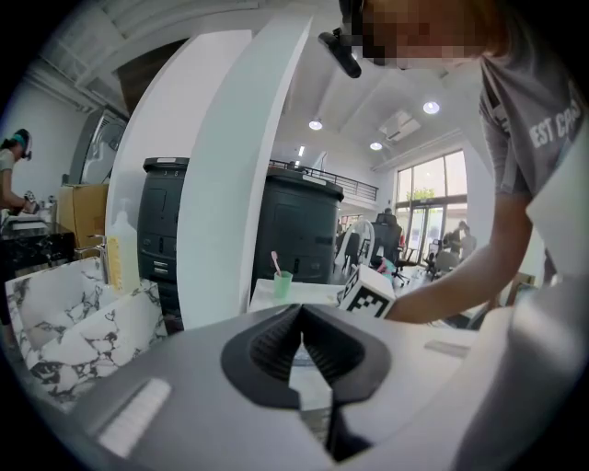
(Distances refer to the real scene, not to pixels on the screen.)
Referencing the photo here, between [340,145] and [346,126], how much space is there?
0.976 meters

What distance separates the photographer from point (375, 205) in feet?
21.037

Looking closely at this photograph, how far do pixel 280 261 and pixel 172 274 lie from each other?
0.640m

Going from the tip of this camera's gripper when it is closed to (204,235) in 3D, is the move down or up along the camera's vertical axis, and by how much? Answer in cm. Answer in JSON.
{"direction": "up", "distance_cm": 5.2}

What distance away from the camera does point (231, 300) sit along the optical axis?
38.8 cm

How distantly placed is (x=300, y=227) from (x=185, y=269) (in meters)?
0.548

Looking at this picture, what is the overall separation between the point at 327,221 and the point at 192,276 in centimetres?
68.9

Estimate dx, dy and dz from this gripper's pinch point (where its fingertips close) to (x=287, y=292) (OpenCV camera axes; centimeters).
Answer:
(-4.7, 17.4, 41.4)

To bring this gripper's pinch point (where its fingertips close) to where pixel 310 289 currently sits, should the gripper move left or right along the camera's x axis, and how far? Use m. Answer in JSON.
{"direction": "right", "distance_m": 0.053}

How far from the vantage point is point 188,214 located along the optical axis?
344mm

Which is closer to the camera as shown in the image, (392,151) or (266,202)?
(266,202)

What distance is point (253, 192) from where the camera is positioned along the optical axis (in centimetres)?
38.9

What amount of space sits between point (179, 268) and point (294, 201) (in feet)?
1.892

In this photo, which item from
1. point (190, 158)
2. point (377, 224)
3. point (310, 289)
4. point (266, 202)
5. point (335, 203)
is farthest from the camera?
point (377, 224)

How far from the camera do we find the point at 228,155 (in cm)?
34.3

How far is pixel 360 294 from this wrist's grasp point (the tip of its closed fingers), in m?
0.122

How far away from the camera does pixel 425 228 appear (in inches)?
164.71

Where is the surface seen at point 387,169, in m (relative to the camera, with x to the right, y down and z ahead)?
(4.444, -3.208, 5.768)

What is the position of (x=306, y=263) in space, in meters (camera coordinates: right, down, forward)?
(0.048, 0.163, 0.771)

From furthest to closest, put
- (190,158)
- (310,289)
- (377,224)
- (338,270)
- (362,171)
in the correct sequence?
(362,171) > (338,270) > (377,224) > (310,289) > (190,158)

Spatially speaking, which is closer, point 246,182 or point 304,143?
point 246,182

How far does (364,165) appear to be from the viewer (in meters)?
5.988

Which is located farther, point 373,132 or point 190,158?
point 373,132

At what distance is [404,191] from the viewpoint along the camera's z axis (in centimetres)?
522.3

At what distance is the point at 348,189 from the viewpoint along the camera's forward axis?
6126 millimetres

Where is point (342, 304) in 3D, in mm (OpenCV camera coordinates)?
(71, 109, 198)

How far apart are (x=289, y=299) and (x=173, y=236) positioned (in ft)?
2.308
